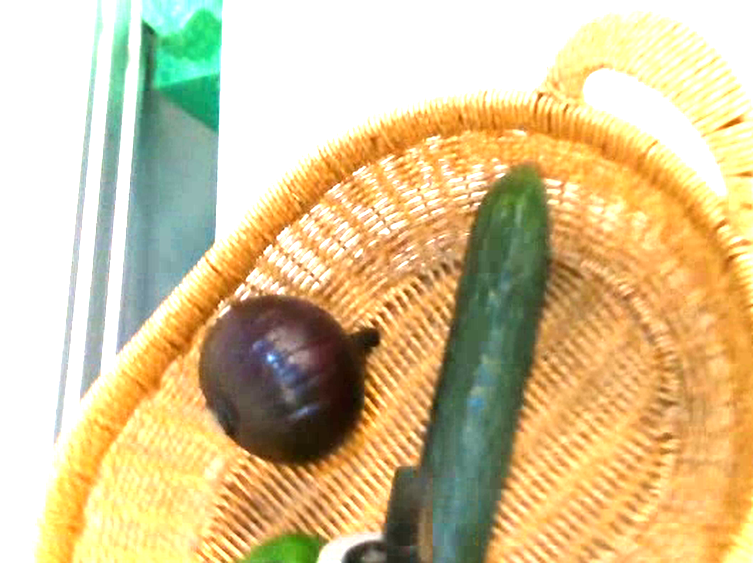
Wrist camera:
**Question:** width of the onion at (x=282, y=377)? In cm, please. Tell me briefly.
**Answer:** Looks like 7.5 centimeters.

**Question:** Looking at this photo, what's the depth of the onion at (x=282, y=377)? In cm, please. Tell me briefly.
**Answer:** Roughly 37.1 centimeters from the viewpoint.

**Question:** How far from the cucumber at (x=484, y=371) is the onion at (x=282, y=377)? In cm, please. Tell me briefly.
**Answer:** ~8.7 centimeters

